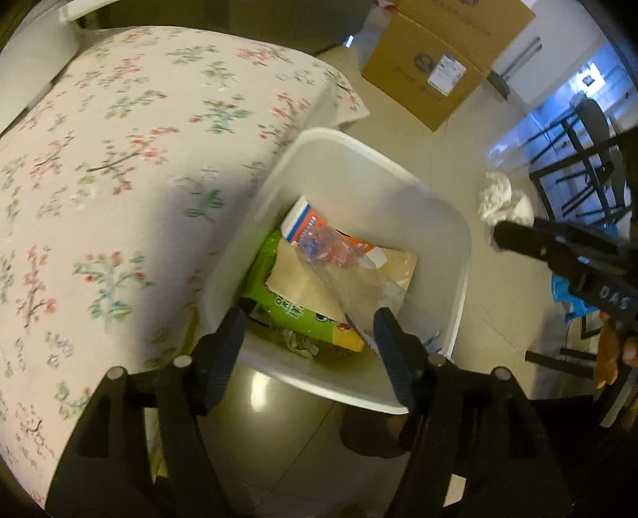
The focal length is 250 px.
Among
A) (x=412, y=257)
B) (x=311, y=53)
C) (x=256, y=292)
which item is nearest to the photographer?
(x=256, y=292)

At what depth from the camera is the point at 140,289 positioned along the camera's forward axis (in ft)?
0.34

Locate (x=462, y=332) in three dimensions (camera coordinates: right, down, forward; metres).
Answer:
(0.399, 0.212, 0.519)

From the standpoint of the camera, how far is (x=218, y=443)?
0.32 m

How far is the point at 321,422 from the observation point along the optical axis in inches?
15.08

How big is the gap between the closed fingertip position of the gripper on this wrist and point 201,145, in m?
0.12

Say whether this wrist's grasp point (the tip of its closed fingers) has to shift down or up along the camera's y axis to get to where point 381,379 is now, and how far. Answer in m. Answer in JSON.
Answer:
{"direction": "down", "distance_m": 0.103}

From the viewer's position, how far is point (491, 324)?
0.55m

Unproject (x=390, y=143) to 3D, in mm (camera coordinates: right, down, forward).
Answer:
(229, -302, 615)

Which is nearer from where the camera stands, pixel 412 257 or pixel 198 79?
pixel 198 79

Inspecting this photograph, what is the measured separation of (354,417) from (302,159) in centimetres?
42.9

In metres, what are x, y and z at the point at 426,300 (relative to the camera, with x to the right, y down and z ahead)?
(0.139, 0.059, 0.262)

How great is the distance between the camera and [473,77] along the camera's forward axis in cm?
44.9

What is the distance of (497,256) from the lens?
0.63 m

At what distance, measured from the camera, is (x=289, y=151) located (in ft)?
0.68

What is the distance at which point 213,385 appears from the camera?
2.84 inches

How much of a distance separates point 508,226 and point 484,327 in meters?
0.61

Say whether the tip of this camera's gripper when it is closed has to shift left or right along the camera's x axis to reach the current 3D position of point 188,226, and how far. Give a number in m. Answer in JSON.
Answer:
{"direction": "left", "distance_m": 0.063}

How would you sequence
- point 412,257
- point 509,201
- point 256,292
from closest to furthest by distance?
1. point 509,201
2. point 256,292
3. point 412,257

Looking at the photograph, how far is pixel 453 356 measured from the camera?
0.49 metres

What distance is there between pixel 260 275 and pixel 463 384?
10.36 inches

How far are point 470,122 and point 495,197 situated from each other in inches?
43.79

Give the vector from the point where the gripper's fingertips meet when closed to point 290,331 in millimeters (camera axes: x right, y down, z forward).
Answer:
(-22, 67, 167)

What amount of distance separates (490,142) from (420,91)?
1.875 ft

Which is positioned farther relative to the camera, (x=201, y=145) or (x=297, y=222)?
(x=297, y=222)

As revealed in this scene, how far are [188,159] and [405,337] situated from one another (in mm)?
149

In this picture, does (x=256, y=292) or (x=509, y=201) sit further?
(x=256, y=292)
